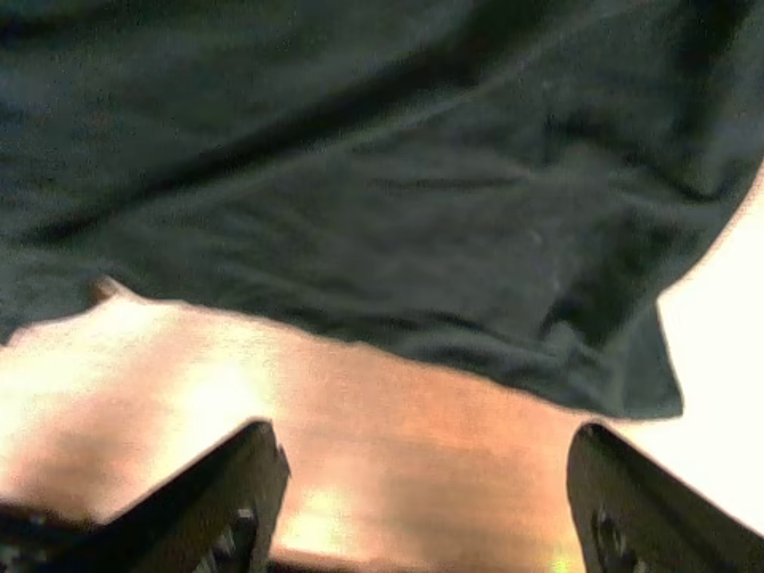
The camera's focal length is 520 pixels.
(1) If the gripper moves 13 inches in the direction it points, is it still short of the dark shirt fabric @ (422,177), or not?
Solution: nope
